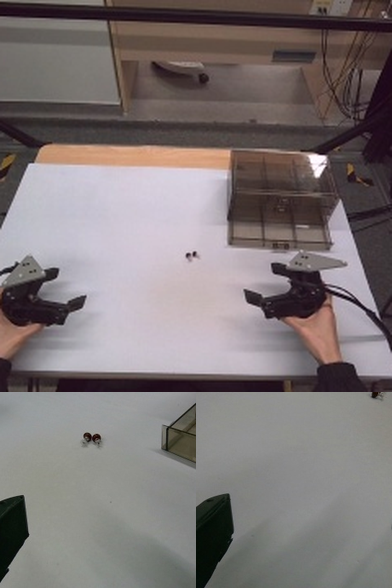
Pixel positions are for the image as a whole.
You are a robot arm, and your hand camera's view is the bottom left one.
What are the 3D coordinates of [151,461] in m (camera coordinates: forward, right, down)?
(0.196, 0.056, -0.030)

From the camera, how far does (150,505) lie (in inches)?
6.38

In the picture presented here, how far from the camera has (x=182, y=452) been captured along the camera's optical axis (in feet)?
0.613

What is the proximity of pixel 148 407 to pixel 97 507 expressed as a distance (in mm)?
180

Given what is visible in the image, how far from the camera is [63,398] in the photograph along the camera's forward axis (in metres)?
0.357

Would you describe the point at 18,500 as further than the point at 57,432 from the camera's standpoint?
No

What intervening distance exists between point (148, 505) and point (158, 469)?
4.6 cm

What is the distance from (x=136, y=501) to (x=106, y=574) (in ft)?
0.223

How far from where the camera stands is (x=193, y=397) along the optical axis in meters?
0.260

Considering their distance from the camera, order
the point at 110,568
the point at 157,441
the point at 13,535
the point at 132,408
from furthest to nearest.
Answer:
the point at 132,408 > the point at 157,441 > the point at 110,568 > the point at 13,535

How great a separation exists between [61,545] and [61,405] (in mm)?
275

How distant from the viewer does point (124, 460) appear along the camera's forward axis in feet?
0.676

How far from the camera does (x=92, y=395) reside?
0.336 m

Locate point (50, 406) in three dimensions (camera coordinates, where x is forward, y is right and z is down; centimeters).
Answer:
(34.5, -8.9, -15.6)

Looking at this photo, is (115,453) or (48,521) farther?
(115,453)

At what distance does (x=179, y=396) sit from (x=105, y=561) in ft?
0.843

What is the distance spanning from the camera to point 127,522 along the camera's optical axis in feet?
0.514

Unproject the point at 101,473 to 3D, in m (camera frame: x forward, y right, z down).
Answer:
(0.200, 0.004, -0.018)

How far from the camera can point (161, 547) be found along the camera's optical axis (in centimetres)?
13.7

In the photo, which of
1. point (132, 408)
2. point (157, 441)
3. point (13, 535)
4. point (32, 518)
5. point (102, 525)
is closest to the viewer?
point (13, 535)

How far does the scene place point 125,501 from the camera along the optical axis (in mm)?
170

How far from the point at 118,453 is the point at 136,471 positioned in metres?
0.037

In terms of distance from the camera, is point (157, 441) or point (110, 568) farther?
point (157, 441)
